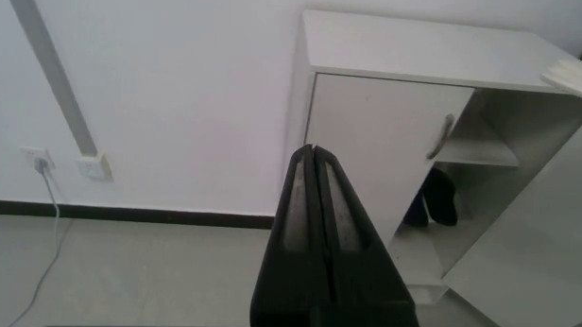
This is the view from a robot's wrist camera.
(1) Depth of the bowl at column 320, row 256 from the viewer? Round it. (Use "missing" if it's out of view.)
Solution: missing
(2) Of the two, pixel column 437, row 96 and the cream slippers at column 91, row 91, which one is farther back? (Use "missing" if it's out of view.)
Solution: missing
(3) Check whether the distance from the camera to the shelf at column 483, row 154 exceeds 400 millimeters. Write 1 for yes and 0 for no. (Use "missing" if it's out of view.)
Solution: 1
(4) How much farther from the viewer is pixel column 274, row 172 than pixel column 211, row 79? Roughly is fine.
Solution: Pixel column 274, row 172 sits 200 millimeters further back.
